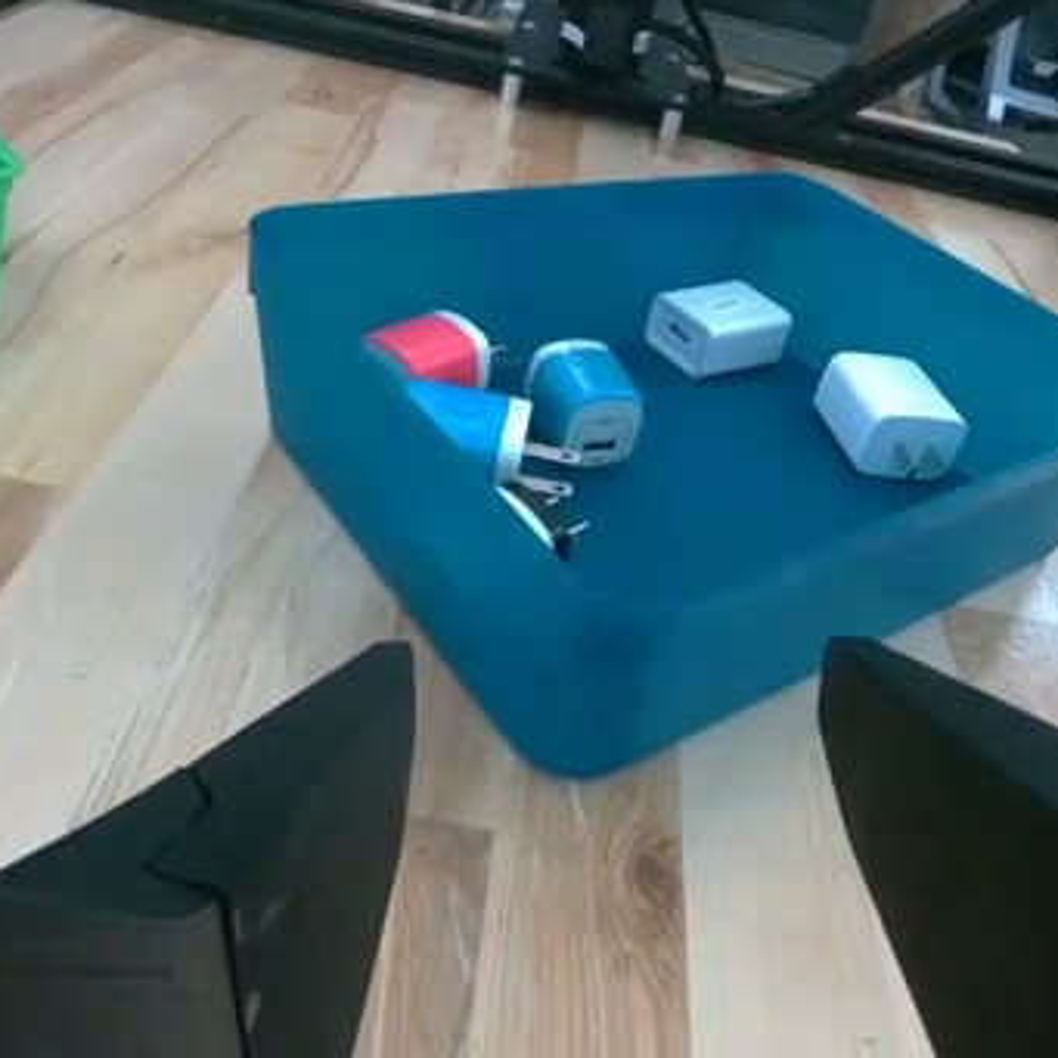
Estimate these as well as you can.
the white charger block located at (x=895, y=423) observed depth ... 36 cm.
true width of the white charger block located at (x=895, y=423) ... 4 cm.
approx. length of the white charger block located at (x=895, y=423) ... 6 cm.
